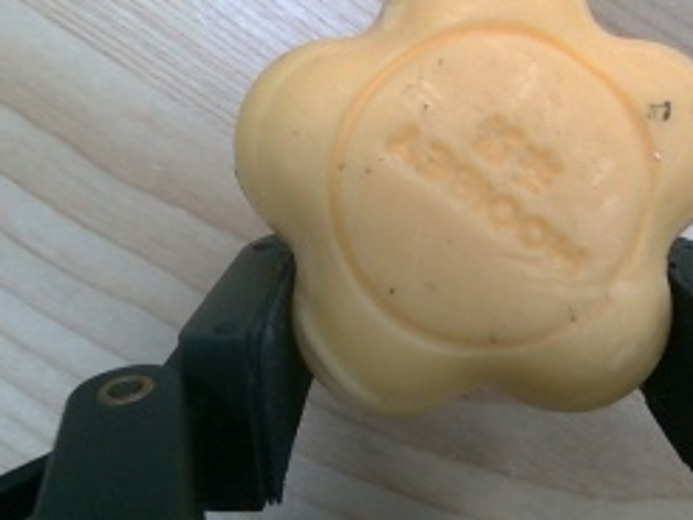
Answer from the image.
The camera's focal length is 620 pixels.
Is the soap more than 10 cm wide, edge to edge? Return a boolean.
False

